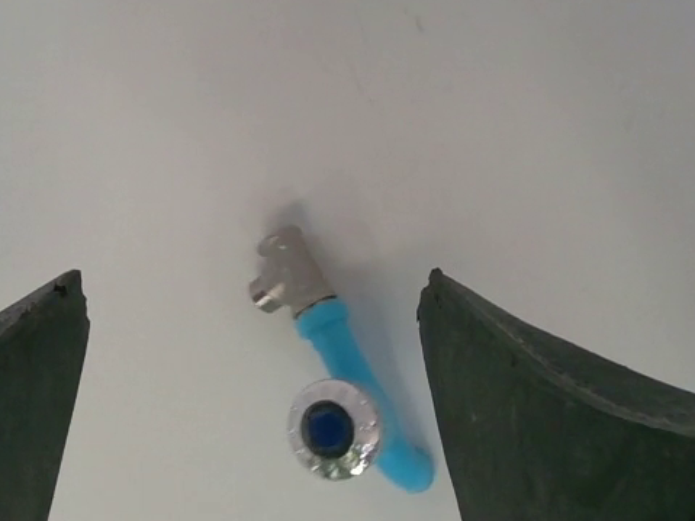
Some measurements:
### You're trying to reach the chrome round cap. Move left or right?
Looks like right.

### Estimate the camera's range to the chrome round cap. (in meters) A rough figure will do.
Close to 0.25 metres.

